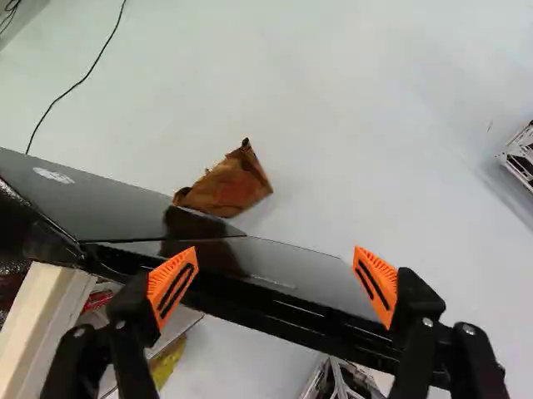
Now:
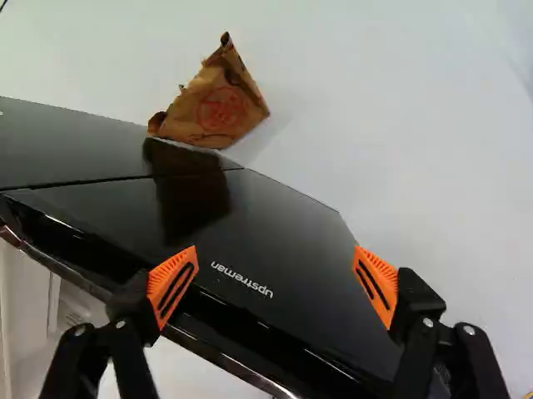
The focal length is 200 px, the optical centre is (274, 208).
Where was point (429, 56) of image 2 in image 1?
[397, 157]
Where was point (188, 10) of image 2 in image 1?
[216, 116]
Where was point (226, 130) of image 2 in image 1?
[236, 203]
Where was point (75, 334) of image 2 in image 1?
on the gripper
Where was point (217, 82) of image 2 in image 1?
[235, 168]
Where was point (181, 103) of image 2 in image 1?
[204, 181]
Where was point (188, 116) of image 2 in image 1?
[208, 191]
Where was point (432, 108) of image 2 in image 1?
[405, 195]
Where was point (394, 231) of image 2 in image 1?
hidden
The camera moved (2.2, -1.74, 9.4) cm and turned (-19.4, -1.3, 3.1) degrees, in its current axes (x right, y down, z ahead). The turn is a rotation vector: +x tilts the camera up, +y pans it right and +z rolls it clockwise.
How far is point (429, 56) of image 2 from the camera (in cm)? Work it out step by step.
In image 1: (397, 157)
Lens distortion: too large to triangulate
Estimated depth ≈ 75.4 cm
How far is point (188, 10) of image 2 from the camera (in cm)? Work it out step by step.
In image 1: (216, 116)
Lens distortion: too large to triangulate
Estimated depth ≈ 85.5 cm
